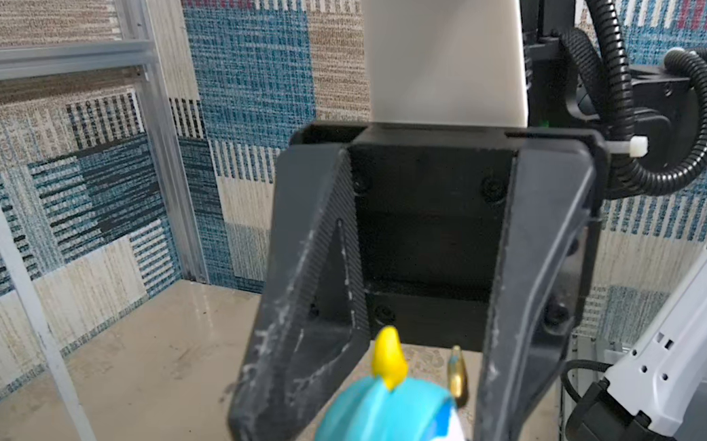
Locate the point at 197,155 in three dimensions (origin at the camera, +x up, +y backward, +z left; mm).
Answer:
(100, -889, 264)

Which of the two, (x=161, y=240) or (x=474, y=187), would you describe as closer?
(x=474, y=187)

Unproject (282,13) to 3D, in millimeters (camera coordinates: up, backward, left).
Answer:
(274, -725, 93)

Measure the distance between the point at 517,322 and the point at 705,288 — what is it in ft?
1.194

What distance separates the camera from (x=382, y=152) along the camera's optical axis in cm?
13.5

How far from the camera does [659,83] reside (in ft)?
0.703

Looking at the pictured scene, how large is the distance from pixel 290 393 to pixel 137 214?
2.810ft

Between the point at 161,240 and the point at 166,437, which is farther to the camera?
the point at 161,240

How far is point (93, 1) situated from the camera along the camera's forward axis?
777 millimetres

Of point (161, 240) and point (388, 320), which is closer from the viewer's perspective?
point (388, 320)

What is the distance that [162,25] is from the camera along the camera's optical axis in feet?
2.696

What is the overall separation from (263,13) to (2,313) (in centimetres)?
52.9

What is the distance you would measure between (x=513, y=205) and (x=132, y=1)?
2.756 ft

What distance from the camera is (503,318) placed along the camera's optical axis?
0.088 m

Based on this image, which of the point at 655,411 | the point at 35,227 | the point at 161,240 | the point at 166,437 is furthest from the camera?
the point at 161,240

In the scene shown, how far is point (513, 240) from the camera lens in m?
0.100

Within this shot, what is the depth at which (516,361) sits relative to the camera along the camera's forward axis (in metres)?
0.082

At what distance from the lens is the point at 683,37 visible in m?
0.512

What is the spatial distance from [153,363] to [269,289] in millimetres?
695

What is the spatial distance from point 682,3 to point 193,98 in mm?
728

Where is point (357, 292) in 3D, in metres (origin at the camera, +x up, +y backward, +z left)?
(-0.022, -0.146, -0.002)

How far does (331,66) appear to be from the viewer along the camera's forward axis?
0.721 metres

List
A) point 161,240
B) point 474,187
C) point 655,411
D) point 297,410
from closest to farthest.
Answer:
1. point 297,410
2. point 474,187
3. point 655,411
4. point 161,240
